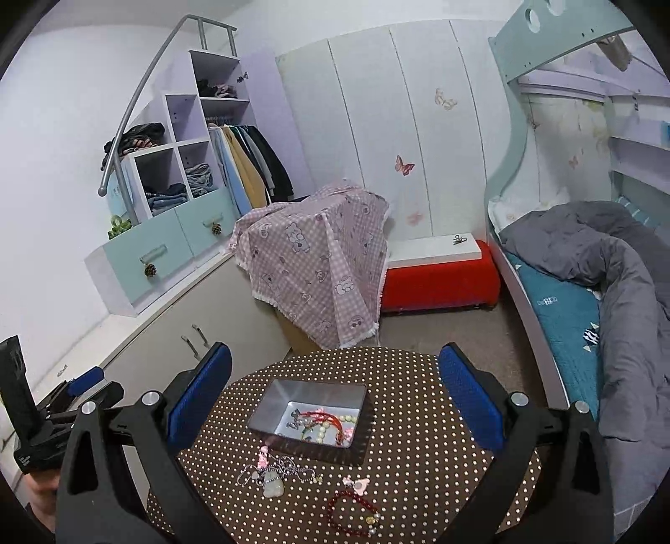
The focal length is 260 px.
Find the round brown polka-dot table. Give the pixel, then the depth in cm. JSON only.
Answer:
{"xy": [419, 440], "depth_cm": 27.0}

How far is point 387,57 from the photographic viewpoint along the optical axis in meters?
1.131

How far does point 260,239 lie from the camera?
3.705ft

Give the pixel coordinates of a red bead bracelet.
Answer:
(352, 513)

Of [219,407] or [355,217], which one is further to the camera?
[355,217]

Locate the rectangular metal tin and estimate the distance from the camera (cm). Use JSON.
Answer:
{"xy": [310, 412], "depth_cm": 34.9}

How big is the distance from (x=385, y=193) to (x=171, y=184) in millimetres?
1245

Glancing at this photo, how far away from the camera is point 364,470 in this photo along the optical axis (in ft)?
0.820

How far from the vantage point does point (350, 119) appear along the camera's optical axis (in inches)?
55.15

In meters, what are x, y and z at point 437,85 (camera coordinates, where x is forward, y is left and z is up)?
(1.140, -0.617, 1.109)

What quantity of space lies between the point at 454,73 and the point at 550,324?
1423mm

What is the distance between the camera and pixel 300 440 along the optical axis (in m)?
0.248

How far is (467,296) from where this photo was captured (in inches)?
53.77

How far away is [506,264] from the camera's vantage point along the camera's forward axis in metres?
1.107

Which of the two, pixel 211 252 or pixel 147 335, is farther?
pixel 211 252

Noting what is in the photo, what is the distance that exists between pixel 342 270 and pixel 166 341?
2.363 feet

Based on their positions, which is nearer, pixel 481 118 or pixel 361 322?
pixel 361 322

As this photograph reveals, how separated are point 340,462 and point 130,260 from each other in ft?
3.025

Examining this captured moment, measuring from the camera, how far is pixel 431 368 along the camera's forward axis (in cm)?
37.0

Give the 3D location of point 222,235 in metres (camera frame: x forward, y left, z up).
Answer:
(1.172, 0.541, 0.183)
